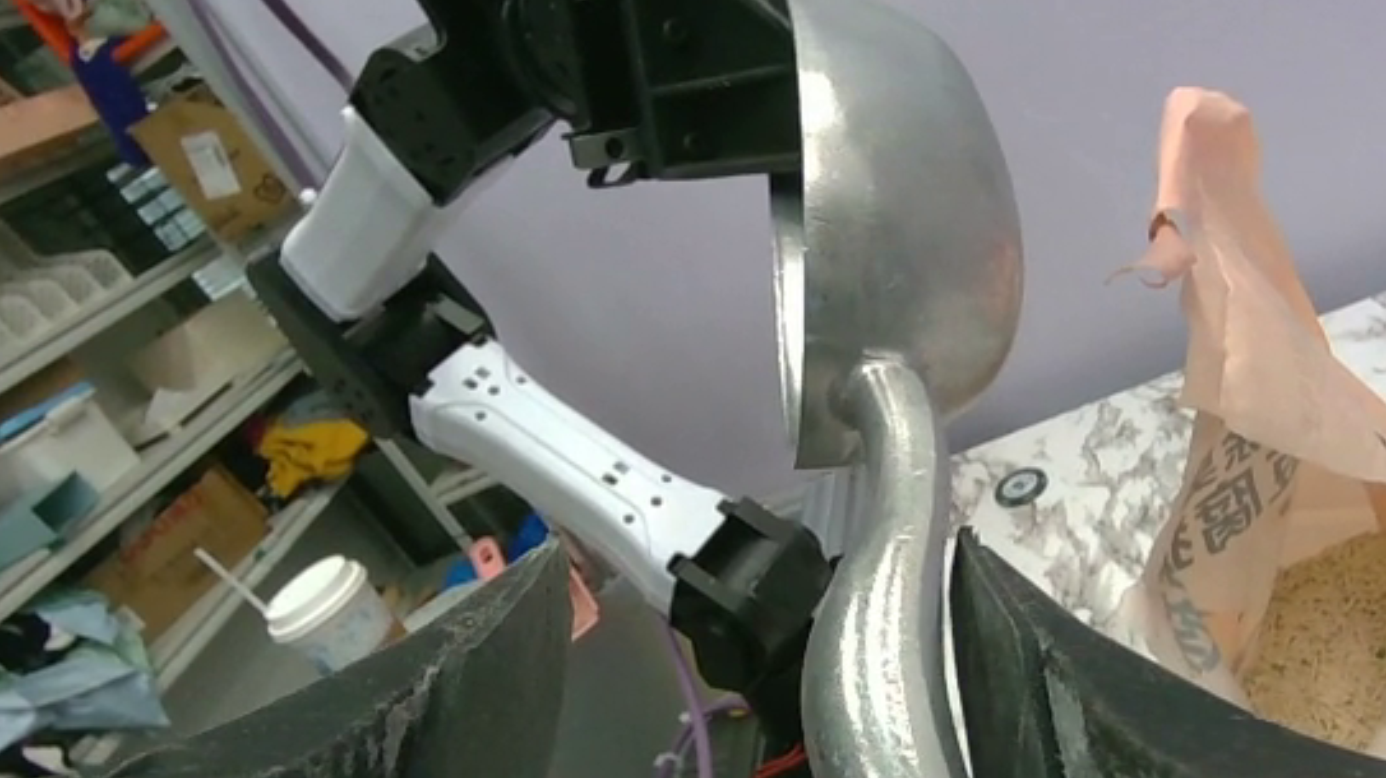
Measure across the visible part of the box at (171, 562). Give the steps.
Physical size ≈ 37.0 cm
Endpoints: (124, 606), (248, 492)
Apparent size = √((248 − 124)² + (606 − 492)²) = 168 px
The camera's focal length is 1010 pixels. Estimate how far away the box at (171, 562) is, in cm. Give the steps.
Depth = focal length × physical size / apparent size = 1010 × 37.0 / 168 = 222.4 cm
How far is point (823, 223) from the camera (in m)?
0.153
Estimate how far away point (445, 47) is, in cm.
37.1
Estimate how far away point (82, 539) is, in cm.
192.7
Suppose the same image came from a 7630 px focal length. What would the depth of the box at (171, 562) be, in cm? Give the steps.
Depth = focal length × physical size / apparent size = 7630 × 37.0 / 168 = 1680.4 cm
